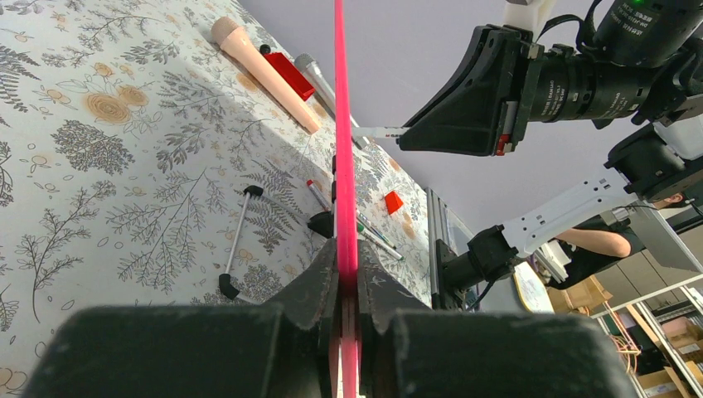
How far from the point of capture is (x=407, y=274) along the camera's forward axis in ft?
2.017

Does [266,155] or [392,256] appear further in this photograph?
[392,256]

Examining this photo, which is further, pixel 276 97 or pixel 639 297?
pixel 639 297

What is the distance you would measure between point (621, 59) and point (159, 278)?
409 millimetres

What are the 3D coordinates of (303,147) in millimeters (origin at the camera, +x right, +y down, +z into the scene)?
(-84, -94, 604)

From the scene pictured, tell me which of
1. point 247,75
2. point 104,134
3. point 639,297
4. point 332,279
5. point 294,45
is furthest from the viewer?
point 639,297

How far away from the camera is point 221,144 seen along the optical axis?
45.4 centimetres

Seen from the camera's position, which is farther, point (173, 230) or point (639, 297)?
point (639, 297)

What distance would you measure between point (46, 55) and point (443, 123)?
0.384 metres

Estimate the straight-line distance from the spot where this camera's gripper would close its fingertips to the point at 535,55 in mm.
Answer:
220

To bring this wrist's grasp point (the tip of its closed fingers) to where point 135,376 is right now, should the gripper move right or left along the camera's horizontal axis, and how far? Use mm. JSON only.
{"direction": "left", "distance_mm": 17}

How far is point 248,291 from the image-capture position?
35.7cm

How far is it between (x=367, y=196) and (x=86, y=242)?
46.7 cm

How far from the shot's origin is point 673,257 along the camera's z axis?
41.21 inches

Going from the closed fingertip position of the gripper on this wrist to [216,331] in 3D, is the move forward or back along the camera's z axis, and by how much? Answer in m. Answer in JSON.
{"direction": "back", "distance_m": 0.116}

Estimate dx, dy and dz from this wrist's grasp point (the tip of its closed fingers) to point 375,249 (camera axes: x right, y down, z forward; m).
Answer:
(0.038, 0.058, 0.431)

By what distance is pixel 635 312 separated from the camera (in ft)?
10.827

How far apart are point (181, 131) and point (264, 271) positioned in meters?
0.192

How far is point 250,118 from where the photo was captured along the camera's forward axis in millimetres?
537

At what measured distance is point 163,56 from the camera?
0.468m

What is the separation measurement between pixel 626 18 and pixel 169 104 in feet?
1.485

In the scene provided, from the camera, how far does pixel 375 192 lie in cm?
70.6

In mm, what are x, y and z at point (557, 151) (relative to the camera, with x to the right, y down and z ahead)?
(502, -127, 870)

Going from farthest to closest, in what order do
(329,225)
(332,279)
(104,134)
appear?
(329,225), (104,134), (332,279)

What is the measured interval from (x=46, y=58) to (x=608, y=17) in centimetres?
49.6

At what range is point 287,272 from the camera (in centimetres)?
41.1

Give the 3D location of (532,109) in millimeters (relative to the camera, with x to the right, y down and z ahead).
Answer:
(152, -79, 299)
